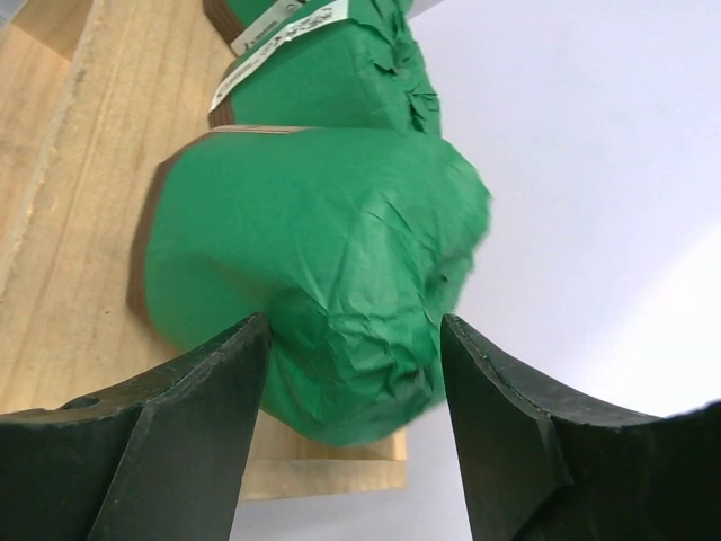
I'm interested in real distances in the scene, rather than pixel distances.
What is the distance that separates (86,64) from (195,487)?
0.695 ft

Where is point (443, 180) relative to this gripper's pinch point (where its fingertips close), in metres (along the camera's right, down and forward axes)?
(0.033, -0.051, 0.015)

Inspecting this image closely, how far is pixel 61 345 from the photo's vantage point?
168 mm

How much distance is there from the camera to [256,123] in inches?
9.52

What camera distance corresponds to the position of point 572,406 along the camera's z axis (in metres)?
0.07

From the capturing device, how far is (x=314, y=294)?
13.0cm

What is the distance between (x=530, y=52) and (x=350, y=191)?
0.42 meters

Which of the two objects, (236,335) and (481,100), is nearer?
(236,335)

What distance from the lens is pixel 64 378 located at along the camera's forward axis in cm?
16.6

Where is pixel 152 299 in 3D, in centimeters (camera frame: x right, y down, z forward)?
(-9.1, 1.3, 18.4)

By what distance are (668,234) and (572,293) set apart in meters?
0.09

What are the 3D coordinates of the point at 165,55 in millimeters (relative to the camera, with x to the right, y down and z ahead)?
(-117, -122, 252)

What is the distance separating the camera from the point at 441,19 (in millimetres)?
555

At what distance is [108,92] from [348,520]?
15.62 inches

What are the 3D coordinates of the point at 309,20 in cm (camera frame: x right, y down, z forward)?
(-3.1, -12.7, 22.7)

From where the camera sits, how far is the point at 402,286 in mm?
138

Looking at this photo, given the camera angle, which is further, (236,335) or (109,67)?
(109,67)

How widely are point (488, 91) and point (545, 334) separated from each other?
270mm

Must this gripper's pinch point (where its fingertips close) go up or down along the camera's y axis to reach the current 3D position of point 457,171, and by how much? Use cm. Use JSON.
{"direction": "up", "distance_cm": 5.6}

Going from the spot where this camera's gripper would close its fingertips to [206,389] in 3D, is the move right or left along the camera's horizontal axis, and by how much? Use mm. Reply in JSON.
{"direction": "left", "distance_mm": 29}

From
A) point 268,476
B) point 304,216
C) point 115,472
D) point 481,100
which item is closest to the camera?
point 115,472

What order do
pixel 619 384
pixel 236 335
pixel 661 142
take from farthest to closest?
pixel 661 142
pixel 619 384
pixel 236 335

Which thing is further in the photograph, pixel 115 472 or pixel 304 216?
pixel 304 216

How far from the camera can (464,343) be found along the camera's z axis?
11.3 cm

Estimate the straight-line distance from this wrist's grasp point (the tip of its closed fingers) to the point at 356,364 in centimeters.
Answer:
2.4

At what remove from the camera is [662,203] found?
1.176 feet

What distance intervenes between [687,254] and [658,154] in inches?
3.54
